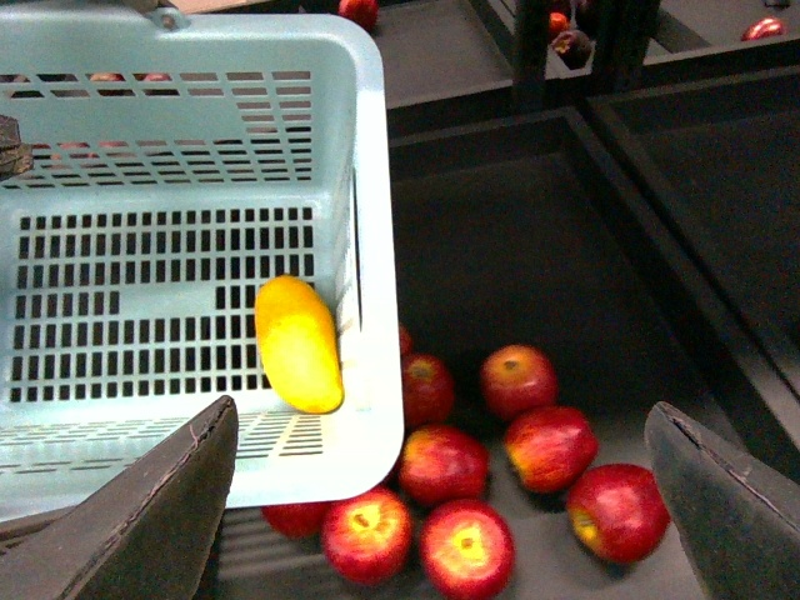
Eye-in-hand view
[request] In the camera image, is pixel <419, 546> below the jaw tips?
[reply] Yes.
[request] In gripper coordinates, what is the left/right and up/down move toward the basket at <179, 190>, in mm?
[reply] Move 211 mm to the left and 66 mm down.
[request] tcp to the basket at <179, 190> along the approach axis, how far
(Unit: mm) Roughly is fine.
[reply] About 369 mm, forward only.
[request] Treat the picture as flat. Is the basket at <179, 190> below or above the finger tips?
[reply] In the picture, the basket at <179, 190> is above the finger tips.
